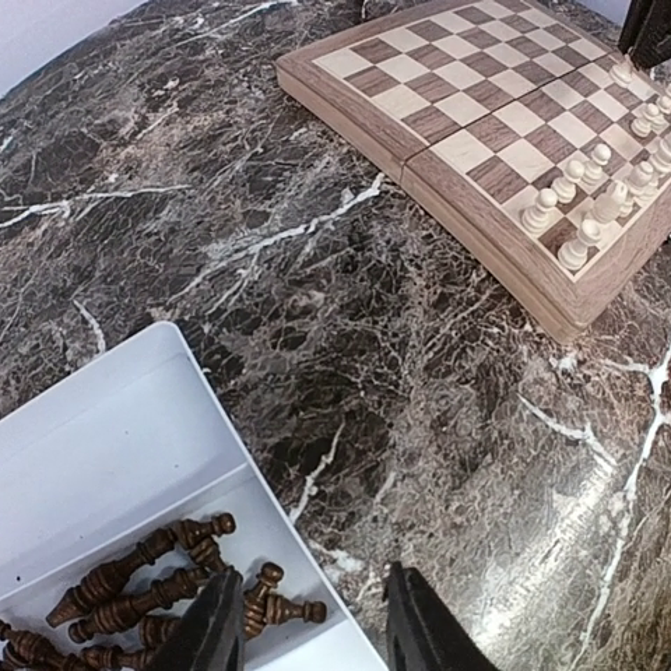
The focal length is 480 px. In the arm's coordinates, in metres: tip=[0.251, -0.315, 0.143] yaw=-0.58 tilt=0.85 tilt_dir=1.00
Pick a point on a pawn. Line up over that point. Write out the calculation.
Pawn: pixel (534, 217)
Where the gripper would land: (318, 565)
Gap right in the picture ~ 0.126 m
Gap up in the picture ~ 0.172 m
Picture right, in the arm's axes = (cos(yaw), sin(yaw)) = (cos(-0.58), sin(-0.58)) = (0.836, -0.548)
Picture up, in the arm's axes = (-sin(yaw), cos(yaw)) = (0.548, 0.836)
Move = gap right * picture right + gap up * picture up = 0.126 * (0.836, -0.548) + 0.172 * (0.548, 0.836) = (0.200, 0.075) m
Goal = tip + move = (0.251, -0.315) + (0.200, 0.075) = (0.451, -0.240) m
Distance to move = sqrt(0.200**2 + 0.075**2) = 0.214 m
Lined up already (within 0.02 m)? 0.214 >= 0.02, so no
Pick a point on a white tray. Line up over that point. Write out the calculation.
White tray: pixel (127, 448)
Where the gripper would land: (318, 565)
Gap right in the picture ~ -0.099 m
Gap up in the picture ~ 0.057 m
Picture right, in the arm's axes = (cos(yaw), sin(yaw)) = (cos(-0.58), sin(-0.58)) = (0.836, -0.548)
Picture up, in the arm's axes = (-sin(yaw), cos(yaw)) = (0.548, 0.836)
Move = gap right * picture right + gap up * picture up = -0.099 * (0.836, -0.548) + 0.057 * (0.548, 0.836) = (-0.052, 0.102) m
Goal = tip + move = (0.251, -0.315) + (-0.052, 0.102) = (0.199, -0.213) m
Distance to move = sqrt((-0.052)**2 + 0.102**2) = 0.114 m
Lined up already (within 0.02 m)? 0.114 >= 0.02, so no
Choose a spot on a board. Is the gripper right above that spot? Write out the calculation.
Board: pixel (470, 98)
Where the gripper would land: (318, 565)
Gap right in the picture ~ 0.114 m
Gap up in the picture ~ 0.285 m
Picture right, in the arm's axes = (cos(yaw), sin(yaw)) = (cos(-0.58), sin(-0.58)) = (0.836, -0.548)
Picture up, in the arm's axes = (-sin(yaw), cos(yaw)) = (0.548, 0.836)
Move = gap right * picture right + gap up * picture up = 0.114 * (0.836, -0.548) + 0.285 * (0.548, 0.836) = (0.251, 0.176) m
Goal = tip + move = (0.251, -0.315) + (0.251, 0.176) = (0.502, -0.139) m
Distance to move = sqrt(0.251**2 + 0.176**2) = 0.307 m
Lined up (within 0.02 m)? 0.307 >= 0.02, so no
